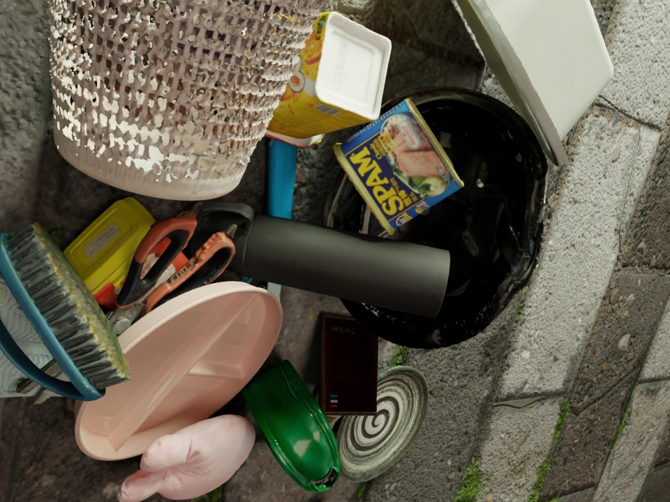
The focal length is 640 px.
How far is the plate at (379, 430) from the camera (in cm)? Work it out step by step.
Opposite edges: (424, 376), (341, 474)
Actual size across the view ≈ 17.8 cm
Size in the image = sqrt((424 - 341)^2 + (474 - 376)^2) = 128 px
Depth = focal length * actual size / size in the image = 640 * 17.8 / 128 = 89.0 cm
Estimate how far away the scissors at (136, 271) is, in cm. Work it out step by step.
Opposite edges: (102, 312), (233, 224)
Actual size across the view ≈ 13.3 cm
Size in the image = sqrt((233 - 102)^2 + (312 - 224)^2) = 158 px
Depth = focal length * actual size / size in the image = 640 * 13.3 / 158 = 53.9 cm
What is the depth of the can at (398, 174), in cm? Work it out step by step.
Opposite edges: (370, 122), (428, 209)
Actual size across the view ≈ 9.9 cm
Size in the image = sqrt((428 - 370)^2 + (209 - 122)^2) = 105 px
Depth = focal length * actual size / size in the image = 640 * 9.9 / 105 = 60.3 cm
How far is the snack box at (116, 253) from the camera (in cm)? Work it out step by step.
Opposite edges: (84, 283), (152, 216)
Actual size across the view ≈ 8.7 cm
Size in the image = sqrt((152 - 84)^2 + (283 - 216)^2) = 95 px
Depth = focal length * actual size / size in the image = 640 * 8.7 / 95 = 58.6 cm
